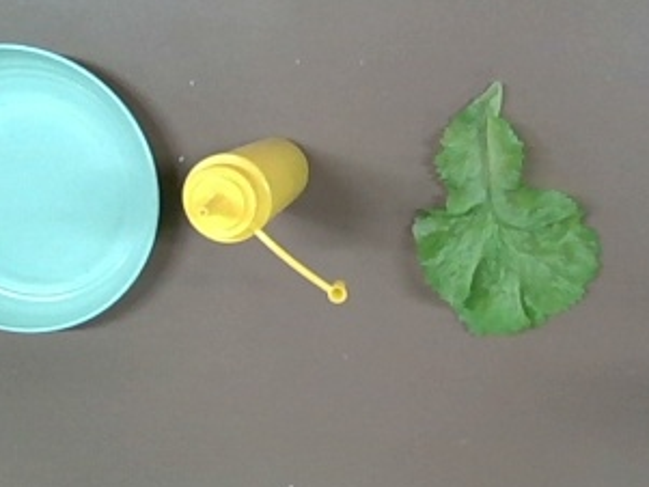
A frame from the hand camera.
Could you check if point (199, 70) is closer to the camera than 30 cm?
A. No
B. Yes
=> A.
From this vantage point, how far off is point (162, 113)?
A. 59 cm
B. 24 cm
C. 37 cm
D. 15 cm
=> A.
I want to know how far point (451, 352) is from point (162, 113).
A. 56 cm
B. 26 cm
C. 12 cm
D. 120 cm
=> B.
how far between point (180, 76) and point (83, 136)
A. 8 cm
B. 15 cm
=> A.
At what distance from the camera does point (164, 186) appear?
A. 60 cm
B. 37 cm
=> A.
